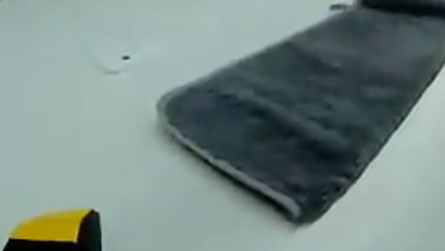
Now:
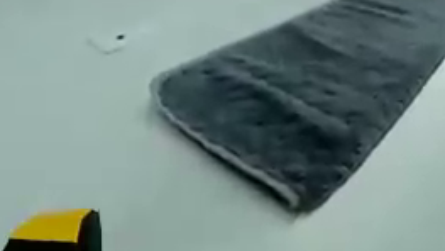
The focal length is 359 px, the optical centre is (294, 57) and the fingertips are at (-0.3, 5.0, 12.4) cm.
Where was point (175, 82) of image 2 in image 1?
[181, 101]
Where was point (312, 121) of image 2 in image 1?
[312, 135]
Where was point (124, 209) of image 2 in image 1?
[132, 222]
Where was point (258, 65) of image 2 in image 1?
[259, 82]
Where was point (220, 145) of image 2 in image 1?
[225, 160]
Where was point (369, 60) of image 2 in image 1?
[366, 74]
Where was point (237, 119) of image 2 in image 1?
[241, 135]
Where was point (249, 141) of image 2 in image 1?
[252, 156]
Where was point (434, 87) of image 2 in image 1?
[430, 97]
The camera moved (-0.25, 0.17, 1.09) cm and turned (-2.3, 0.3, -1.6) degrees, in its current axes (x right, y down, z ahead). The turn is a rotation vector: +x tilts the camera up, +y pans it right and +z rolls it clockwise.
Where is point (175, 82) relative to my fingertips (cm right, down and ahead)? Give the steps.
Same point in image 1: (181, 101)
Lens distortion: small
With the camera's turn undone = (181, 101) rotated by (2.3, -0.3, 1.6) degrees = (178, 83)
Shift in x = 178 − 175 = 3 px, too small to triangulate
Depth by eye ≈ 29.2 cm
Right of the camera ≈ -10.1 cm
Down from the camera ≈ 2.1 cm
From the fingertips = (right, down, depth) − fingertips = (-10.1, 2.1, 29.2) − (-0.3, 5.0, 12.4) = (-9.8, -2.9, 16.8) cm
Between the fingers? no
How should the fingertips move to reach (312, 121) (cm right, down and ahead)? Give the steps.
Same point in image 1: (312, 135)
Lens distortion: small
With the camera's turn undone = (312, 135) rotated by (2.3, -0.3, 1.6) degrees = (308, 120)
Shift in x = 308 − 312 = -4 px, too small to triangulate
Depth by eye ≈ 26.3 cm
Right of the camera = (x − centre x) × depth ÷ focal length = (312 − 294) × 26.3 ÷ 359 = 1.3 cm
Down from the camera = (y − centre y) × depth ÷ focal length = (121 − 57) × 26.3 ÷ 359 = 4.7 cm
From the fingertips = (right, down, depth) − fingertips = (1.3, 4.7, 26.3) − (-0.3, 5.0, 12.4) = (1.6, -0.3, 13.9) cm
Between the fingers? no
